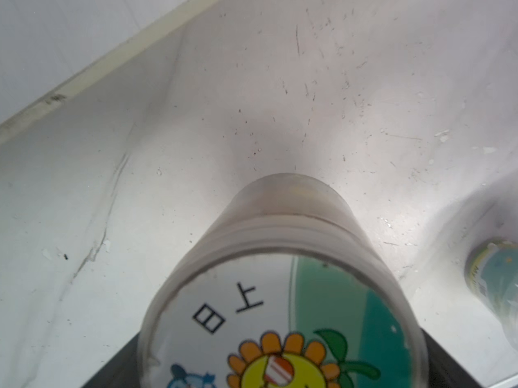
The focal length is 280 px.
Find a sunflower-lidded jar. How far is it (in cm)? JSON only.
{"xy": [282, 337], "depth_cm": 7.4}
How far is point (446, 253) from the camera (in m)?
0.226
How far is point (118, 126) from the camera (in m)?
0.218
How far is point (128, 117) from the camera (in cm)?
21.6
